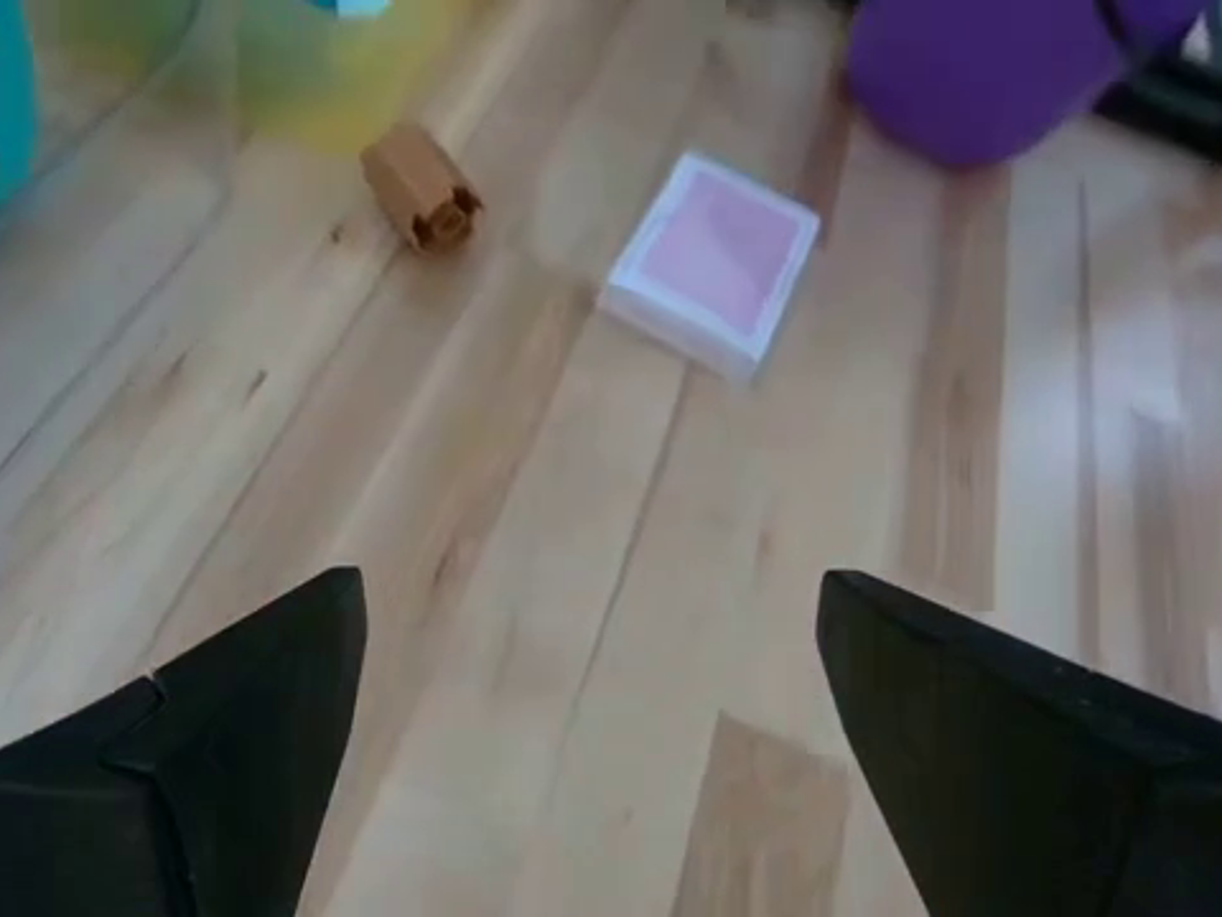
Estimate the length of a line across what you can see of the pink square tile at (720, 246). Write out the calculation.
Real span: about 5.0 cm
Edges: (670, 216), (774, 279)
Apparent span = sqrt((774 - 670)^2 + (279 - 216)^2) = 122 px
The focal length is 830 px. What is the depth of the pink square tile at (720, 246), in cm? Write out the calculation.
Depth = focal length * real span / apparent span = 830 * 5.0 / 122 = 34.0 cm
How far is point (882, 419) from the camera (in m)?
0.33
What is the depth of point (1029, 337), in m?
0.38
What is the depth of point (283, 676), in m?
0.08
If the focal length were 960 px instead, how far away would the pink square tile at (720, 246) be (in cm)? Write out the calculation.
Depth = focal length * real span / apparent span = 960 * 5.0 / 122 = 39.3 cm
